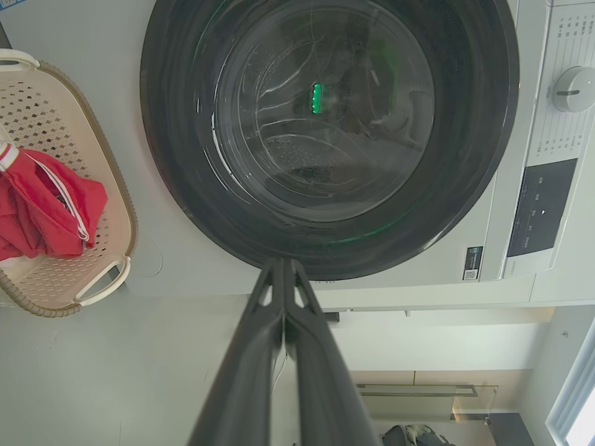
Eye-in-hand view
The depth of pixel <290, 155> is nineteen inches.
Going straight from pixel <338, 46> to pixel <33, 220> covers seventeen inches.
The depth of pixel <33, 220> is thirteen inches.
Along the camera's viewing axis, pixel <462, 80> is fifteen inches out.
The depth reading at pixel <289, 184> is nineteen inches.
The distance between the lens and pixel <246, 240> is eighteen inches.
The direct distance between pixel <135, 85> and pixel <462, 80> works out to seventeen inches.
